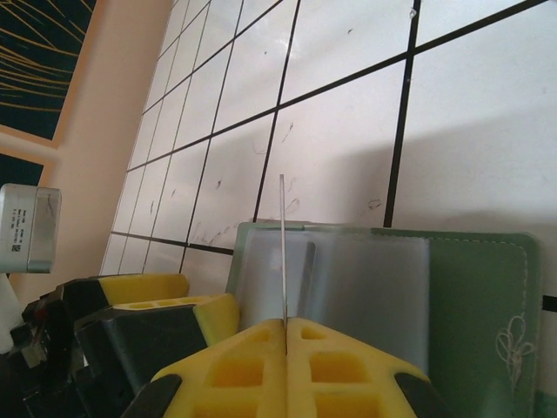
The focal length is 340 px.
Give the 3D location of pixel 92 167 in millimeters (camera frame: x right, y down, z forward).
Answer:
(-317, -77, 584)

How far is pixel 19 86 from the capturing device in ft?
1.76

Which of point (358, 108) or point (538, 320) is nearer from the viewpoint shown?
point (538, 320)

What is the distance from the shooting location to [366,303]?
129 millimetres

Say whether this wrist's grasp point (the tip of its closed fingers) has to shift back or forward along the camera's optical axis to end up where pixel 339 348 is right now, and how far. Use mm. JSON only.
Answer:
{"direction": "back", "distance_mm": 21}

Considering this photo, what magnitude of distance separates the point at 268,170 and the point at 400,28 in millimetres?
107

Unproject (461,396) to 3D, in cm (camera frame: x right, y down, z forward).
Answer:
(5.5, 5.5, 10.3)

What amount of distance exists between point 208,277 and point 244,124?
0.12 meters

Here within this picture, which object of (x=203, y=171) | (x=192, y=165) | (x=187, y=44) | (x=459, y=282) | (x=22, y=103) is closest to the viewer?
(x=459, y=282)

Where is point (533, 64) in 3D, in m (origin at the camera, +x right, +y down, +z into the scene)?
(0.084, -0.049, 0.111)

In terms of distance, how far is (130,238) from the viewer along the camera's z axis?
1.458 ft

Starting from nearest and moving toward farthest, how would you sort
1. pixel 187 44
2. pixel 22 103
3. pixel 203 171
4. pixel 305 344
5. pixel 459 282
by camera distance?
1. pixel 305 344
2. pixel 459 282
3. pixel 203 171
4. pixel 187 44
5. pixel 22 103

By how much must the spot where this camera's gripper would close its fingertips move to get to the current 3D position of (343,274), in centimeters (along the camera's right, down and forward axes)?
(2.5, -0.9, 4.9)

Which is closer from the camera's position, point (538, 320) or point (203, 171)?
point (538, 320)

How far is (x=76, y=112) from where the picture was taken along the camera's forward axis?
576 millimetres

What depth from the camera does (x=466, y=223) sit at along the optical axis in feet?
0.38

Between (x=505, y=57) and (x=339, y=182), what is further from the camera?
(x=339, y=182)

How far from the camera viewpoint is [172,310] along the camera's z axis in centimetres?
14.9

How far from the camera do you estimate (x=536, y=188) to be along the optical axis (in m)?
0.10

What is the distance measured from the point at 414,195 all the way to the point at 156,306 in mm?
121

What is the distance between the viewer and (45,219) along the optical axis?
0.541ft

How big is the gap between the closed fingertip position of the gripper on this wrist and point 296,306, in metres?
0.07

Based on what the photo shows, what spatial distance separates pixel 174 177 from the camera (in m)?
0.36

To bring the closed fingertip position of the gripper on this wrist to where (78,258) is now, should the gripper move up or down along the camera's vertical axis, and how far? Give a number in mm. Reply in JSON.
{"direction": "down", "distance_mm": 41}

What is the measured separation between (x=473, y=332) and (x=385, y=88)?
11.1 cm

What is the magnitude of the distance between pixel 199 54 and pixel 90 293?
0.30 meters

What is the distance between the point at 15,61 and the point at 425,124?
0.65 meters
